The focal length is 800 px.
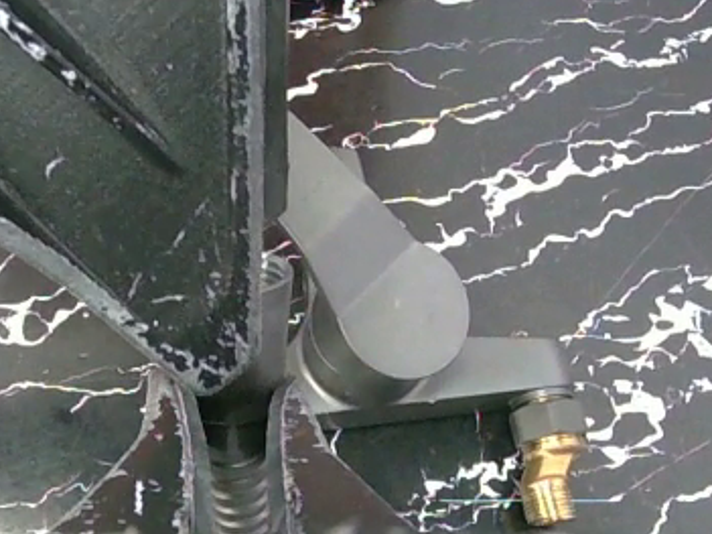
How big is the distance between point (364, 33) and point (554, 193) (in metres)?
0.155

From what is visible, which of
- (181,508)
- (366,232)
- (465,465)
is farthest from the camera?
(465,465)

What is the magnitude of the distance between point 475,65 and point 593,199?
0.363 ft

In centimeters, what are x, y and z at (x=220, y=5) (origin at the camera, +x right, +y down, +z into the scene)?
(-1.6, -3.1, 9.2)

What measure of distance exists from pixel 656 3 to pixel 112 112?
506 mm

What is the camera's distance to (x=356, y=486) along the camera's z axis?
0.308 feet

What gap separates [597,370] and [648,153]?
14.3cm

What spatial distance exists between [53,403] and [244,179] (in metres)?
0.281

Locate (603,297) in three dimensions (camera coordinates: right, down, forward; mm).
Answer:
(119, 15, 403)

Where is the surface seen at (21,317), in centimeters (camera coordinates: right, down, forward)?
(-16.1, 2.4, 36.6)

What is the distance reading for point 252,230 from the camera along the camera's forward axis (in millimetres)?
105

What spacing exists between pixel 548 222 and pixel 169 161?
1.138 feet

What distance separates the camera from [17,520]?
1.029 feet

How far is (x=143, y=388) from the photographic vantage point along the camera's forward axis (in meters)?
0.352

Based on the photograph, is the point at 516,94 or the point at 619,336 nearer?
the point at 619,336

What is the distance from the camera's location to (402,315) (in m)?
0.282

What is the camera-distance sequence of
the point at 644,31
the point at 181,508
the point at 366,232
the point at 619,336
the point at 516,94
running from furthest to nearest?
the point at 644,31, the point at 516,94, the point at 619,336, the point at 366,232, the point at 181,508

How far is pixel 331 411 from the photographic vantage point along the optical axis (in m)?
0.323

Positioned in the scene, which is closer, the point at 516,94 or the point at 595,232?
the point at 595,232

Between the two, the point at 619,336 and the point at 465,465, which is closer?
the point at 465,465

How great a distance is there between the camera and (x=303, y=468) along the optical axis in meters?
0.098

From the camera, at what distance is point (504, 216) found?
1.394ft

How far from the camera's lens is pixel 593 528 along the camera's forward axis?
338 millimetres
